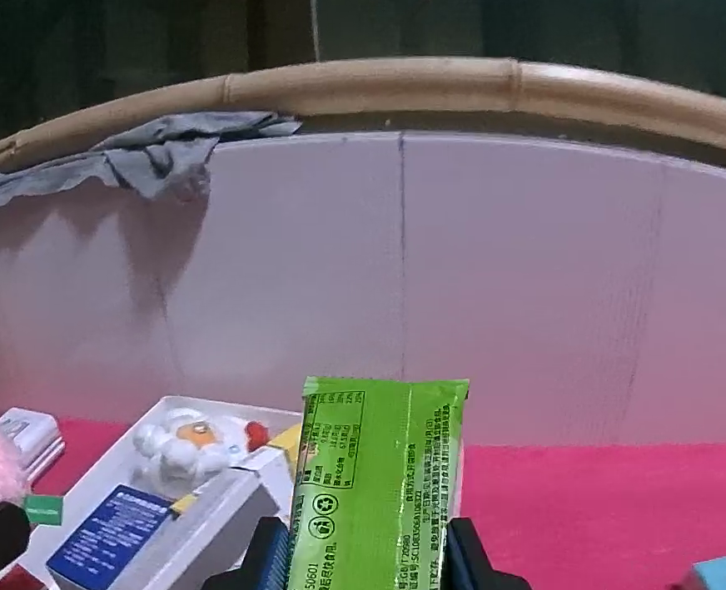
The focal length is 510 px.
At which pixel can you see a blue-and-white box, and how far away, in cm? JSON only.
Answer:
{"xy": [111, 540], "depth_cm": 23.7}

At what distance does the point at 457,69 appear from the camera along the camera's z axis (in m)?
0.350

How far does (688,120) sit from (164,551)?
0.478 metres

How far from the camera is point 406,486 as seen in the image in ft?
0.392

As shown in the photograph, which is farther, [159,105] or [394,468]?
[159,105]

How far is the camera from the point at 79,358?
42.6 centimetres

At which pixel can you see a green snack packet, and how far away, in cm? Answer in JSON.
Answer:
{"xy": [381, 532], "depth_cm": 11.0}

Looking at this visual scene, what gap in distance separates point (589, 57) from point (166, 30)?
48.0cm

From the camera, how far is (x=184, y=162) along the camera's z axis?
34.1cm

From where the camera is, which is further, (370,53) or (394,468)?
(370,53)

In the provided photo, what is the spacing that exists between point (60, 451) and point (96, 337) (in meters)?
0.109

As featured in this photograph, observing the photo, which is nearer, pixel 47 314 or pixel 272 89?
pixel 272 89

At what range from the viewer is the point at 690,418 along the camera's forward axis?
0.385 metres

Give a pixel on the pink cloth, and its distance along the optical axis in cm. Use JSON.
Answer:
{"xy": [702, 490], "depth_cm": 33.2}

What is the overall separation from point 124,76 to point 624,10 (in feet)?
1.919

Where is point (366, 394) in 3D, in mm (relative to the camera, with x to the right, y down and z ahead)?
(1, 28, 143)

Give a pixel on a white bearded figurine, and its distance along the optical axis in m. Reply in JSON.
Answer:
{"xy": [181, 448], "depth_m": 0.308}

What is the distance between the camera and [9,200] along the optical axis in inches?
14.97

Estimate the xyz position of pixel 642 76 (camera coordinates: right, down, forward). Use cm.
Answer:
(31.9, -27.3, 49.8)

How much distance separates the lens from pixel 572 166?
33.9 centimetres

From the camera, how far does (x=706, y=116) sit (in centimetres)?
34.0
